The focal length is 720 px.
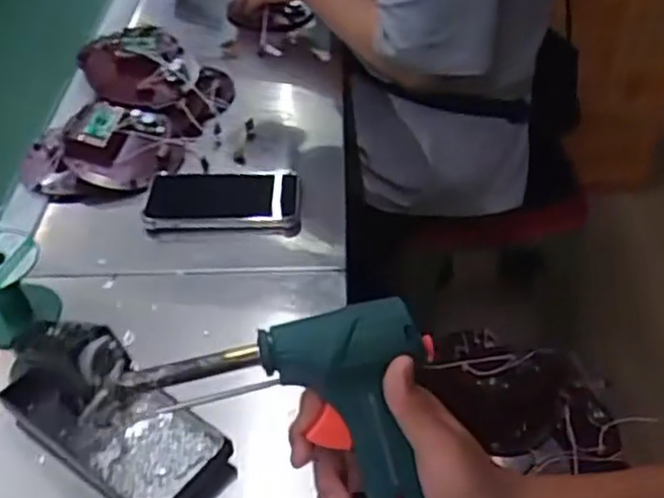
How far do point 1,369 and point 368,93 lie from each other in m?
0.597

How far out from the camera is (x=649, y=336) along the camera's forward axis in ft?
3.799

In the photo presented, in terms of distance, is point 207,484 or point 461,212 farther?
point 461,212

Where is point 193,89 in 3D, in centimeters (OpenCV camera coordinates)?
(-15.6, -17.9, 81.6)

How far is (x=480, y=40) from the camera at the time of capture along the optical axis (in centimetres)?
81.9

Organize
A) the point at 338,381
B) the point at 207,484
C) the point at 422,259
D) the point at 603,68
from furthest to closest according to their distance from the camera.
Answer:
the point at 603,68 > the point at 422,259 > the point at 207,484 > the point at 338,381

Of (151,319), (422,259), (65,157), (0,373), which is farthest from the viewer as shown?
(422,259)

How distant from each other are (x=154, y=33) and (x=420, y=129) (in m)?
0.366

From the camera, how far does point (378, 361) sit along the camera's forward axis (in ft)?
1.285

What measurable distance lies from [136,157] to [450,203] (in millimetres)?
469

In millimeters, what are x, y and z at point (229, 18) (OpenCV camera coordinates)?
(-150, -337, 1069)

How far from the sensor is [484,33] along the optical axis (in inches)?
32.36

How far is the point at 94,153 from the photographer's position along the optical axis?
74.2 centimetres

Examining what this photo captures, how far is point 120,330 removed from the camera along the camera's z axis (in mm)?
640

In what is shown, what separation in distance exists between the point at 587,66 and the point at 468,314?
0.653 metres

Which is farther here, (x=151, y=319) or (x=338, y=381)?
(x=151, y=319)

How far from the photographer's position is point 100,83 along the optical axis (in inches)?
32.43

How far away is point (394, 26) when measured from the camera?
2.666 feet

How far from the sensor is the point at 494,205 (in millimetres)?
1058

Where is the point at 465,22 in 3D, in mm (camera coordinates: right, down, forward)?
(148, -250, 799)

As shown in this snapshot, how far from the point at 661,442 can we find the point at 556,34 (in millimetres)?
675

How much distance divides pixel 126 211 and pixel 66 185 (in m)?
0.073

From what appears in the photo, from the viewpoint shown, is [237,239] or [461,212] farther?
[461,212]
